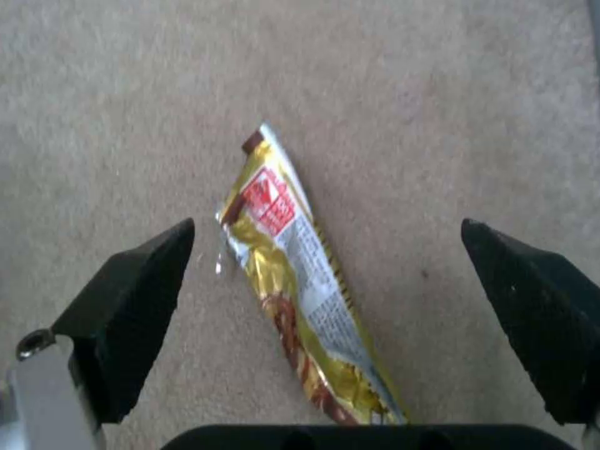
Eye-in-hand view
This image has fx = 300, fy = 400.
### What's the distance to the wrapper at (x=300, y=275) from the camera position?
183 millimeters

### Okay, point (x=340, y=97) versus point (x=320, y=362): which one's closer to the camera?
Point (x=320, y=362)

### I need to know which is nearer the camera, point (x=320, y=192) or point (x=296, y=327).
Point (x=296, y=327)

### Checking: how far is point (x=282, y=379) from my camera right now?
196 millimeters

### Based on this photo, what's the distance between the wrapper at (x=300, y=275) and point (x=282, y=379)?
54 millimeters

### I want to know how far point (x=420, y=404) is from the camera.
188 millimeters

### What's the camera depth reading for point (x=133, y=59)?
239 millimeters

